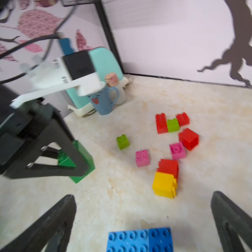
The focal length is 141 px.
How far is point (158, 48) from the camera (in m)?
0.64
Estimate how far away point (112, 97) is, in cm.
55.0
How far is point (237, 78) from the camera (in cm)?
51.0
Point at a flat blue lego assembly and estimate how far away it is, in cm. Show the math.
Location: (138, 239)
Endpoints: (108, 239), (172, 239)
Apparent span = 172 − 108 = 64 px
Actual span ≈ 9.4 cm
Depth = focal length × actual span / apparent span = 141 × 9.4 / 64 = 20.7 cm
